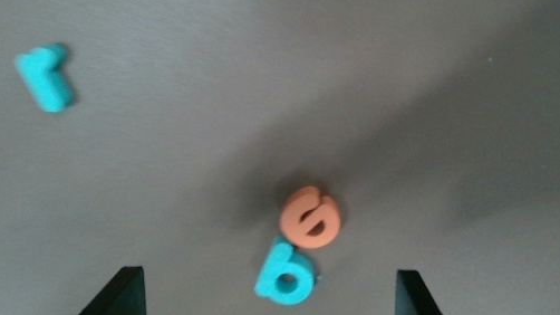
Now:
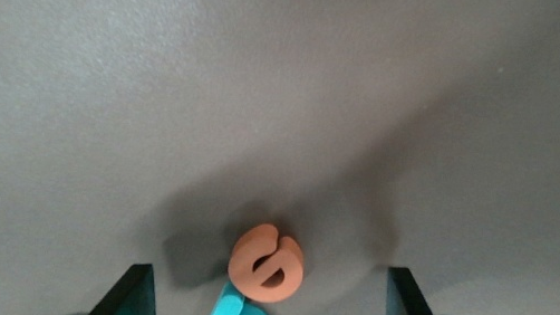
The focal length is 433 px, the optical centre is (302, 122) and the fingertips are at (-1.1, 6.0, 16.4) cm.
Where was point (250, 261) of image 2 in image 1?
[297, 215]
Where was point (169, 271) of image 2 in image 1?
[231, 224]
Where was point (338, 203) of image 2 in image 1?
[367, 167]
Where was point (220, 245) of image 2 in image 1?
[272, 202]
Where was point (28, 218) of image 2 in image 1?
[121, 186]
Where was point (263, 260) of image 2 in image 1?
[307, 214]
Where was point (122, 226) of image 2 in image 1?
[193, 189]
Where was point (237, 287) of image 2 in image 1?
[286, 236]
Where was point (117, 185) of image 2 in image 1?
[191, 157]
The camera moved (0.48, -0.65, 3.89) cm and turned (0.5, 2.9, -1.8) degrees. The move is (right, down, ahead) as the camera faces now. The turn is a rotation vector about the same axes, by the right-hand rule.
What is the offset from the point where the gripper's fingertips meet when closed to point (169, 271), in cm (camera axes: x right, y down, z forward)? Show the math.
Same point in image 1: (231, 224)
Lens distortion: small
Corrected for the turn = (231, 224) rotated by (-0.5, -2.9, 1.8) degrees = (205, 226)
Disparity in y = 226 - 271 = -45 px
Pixels from centre = 226 - 122 = 104 px
Depth = (focal length * move down - pixels from centre * move ahead) / disparity = (433 * (-0.65) - 104 * 3.89) / (-45) = (-281.45 - 404.56) / (-45) = -686.01 / (-45) = 15.2 cm
Right of the camera = (x - centre x) * depth / focal length = (169 - 302) * 15.2 / 433 = -4.7 cm
Down from the camera = (y - centre y) * depth / focal length = (271 - 122) * 15.2 / 433 = 5.2 cm
From the fingertips = (right, down, depth) - fingertips = (-4.7, 5.2, 15.2) - (-1.1, 6.0, 16.4) = (-3.6, -0.8, -1.2) cm
Between the fingers? maybe
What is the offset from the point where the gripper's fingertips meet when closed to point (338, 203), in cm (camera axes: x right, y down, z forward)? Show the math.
Same point in image 1: (367, 167)
Lens distortion: small
Corrected for the turn = (367, 167) rotated by (-0.5, -2.9, 1.8) degrees = (343, 172)
Disparity in y = 172 - 203 = -31 px
Pixels from centre = 172 - 122 = 50 px
Depth = (focal length * move down - pixels from centre * move ahead) / disparity = (433 * (-0.65) - 50 * 3.89) / (-31) = (-281.45 - 194.5) / (-31) = -475.95 / (-31) = 15.4 cm
Right of the camera = (x - centre x) * depth / focal length = (338 - 302) * 15.4 / 433 = 1.3 cm
Down from the camera = (y - centre y) * depth / focal length = (203 - 122) * 15.4 / 433 = 2.9 cm
From the fingertips = (right, down, depth) - fingertips = (1.3, 2.9, 15.4) - (-1.1, 6.0, 16.4) = (2.4, -3.1, -1.0) cm
Between the fingers? no
